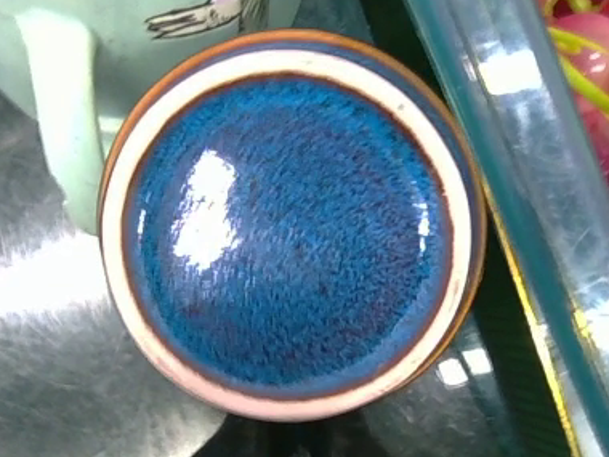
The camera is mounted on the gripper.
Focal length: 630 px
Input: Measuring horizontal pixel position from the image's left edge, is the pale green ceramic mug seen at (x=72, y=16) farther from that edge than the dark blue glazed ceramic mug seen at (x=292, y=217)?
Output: No
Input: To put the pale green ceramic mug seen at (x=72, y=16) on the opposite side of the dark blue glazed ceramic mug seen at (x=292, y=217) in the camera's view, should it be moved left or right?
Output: Right
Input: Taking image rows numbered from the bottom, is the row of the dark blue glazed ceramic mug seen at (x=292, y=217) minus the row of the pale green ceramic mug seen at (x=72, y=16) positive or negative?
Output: Negative
